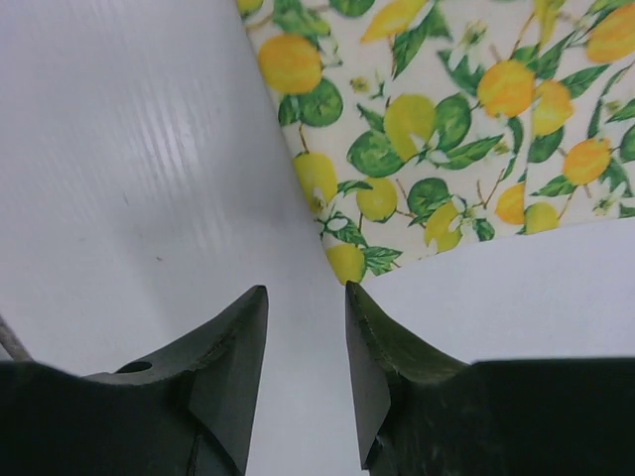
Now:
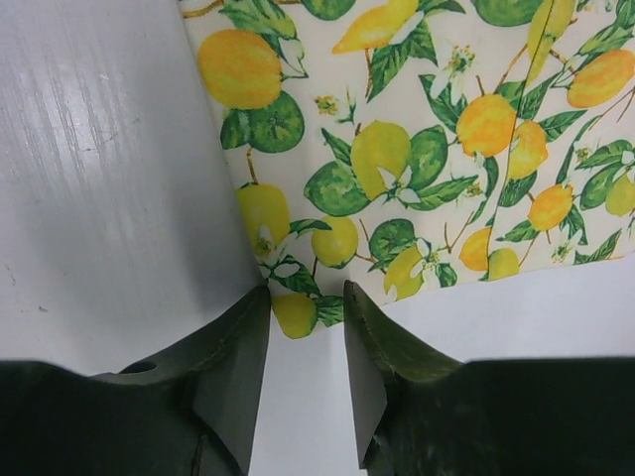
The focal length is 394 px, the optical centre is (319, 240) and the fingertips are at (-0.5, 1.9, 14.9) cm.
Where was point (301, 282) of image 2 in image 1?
[350, 234]
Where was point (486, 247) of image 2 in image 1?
[522, 202]
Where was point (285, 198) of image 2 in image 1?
[332, 164]
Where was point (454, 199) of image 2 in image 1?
[483, 158]
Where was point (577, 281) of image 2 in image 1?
[625, 234]
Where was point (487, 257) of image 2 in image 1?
[523, 212]
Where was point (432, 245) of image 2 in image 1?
[467, 201]
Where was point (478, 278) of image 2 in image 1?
[516, 231]
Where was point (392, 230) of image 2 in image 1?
[427, 188]
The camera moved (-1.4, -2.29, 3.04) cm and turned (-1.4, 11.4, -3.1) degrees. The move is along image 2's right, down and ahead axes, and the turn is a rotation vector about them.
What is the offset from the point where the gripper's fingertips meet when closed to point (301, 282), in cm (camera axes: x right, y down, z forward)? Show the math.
Same point in image 1: (350, 234)
Lens distortion: small
Without the rotation = (350, 234) rotated by (1.4, -11.4, 3.1) degrees = (272, 224)
Parallax in y = 224 - 282 = -58 px
Pixels from centre = 224 - 240 = -16 px
Depth = (focal length × move down - pixels from centre × move ahead) / parallax = (394 × (-2.29) - (-16) × 3.04) / (-58) = (-902.26 - (-48.64)) / (-58) = -853.62 / (-58) = 14.7 cm
Right of the camera = (x - centre x) × depth / focal length = (301 - 319) × 14.7 / 394 = -0.7 cm
Down from the camera = (y - centre y) × depth / focal length = (282 - 240) × 14.7 / 394 = 1.6 cm
Offset = (right, down, depth) - fingertips = (-0.7, 1.6, 14.7) - (-0.5, 1.9, 14.9) = (-0.2, -0.3, -0.2) cm
Would the fingertips close on that exact spot? yes
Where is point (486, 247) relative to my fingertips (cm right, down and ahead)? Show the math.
Same point in image 1: (522, 202)
Lens distortion: small
Without the rotation = (522, 202) rotated by (1.4, -11.4, 3.1) degrees = (433, 204)
Parallax in x = 433 - 486 = -53 px
Pixels from centre = 433 - 319 = 114 px
Depth = (focal length × move right - pixels from centre × move ahead) / parallax = (394 × (-1.4) - 114 × 3.04) / (-53) = (-551.6 - 346.56) / (-53) = -898.16 / (-53) = 16.9 cm
Right of the camera = (x - centre x) × depth / focal length = (486 - 319) × 16.9 / 394 = 7.2 cm
Down from the camera = (y - centre y) × depth / focal length = (247 - 240) × 16.9 / 394 = 0.3 cm
Offset = (right, down, depth) - fingertips = (7.2, 0.3, 16.9) - (-0.5, 1.9, 14.9) = (7.7, -1.6, 2.0) cm
Would the fingertips close on that exact spot? no
